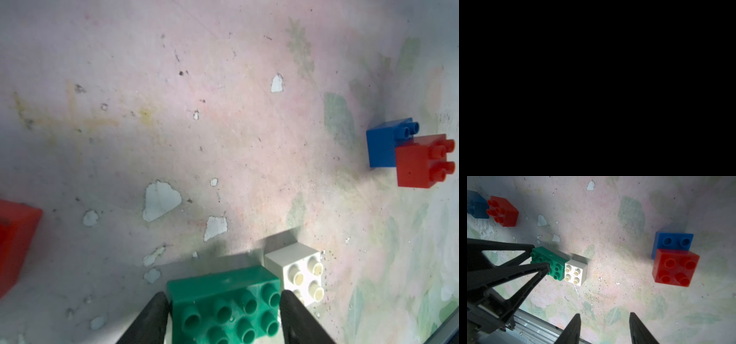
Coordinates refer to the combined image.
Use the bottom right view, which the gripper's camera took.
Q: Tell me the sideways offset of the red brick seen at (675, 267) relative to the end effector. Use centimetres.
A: It comes to 7.1 centimetres to the right.
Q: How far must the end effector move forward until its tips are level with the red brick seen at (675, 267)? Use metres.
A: Looks like 0.019 metres.
